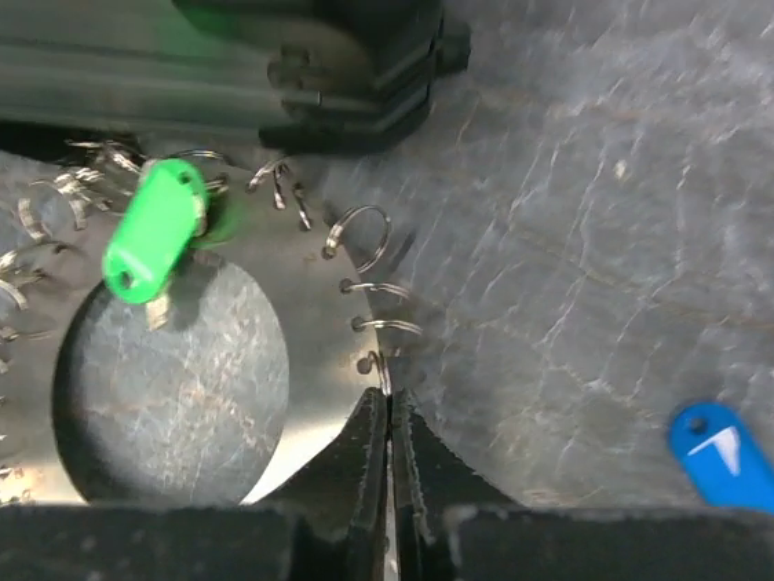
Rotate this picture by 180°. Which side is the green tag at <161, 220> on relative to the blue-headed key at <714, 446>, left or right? Right.
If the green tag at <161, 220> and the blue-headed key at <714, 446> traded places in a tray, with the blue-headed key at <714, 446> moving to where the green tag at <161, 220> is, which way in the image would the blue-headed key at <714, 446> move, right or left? Left.
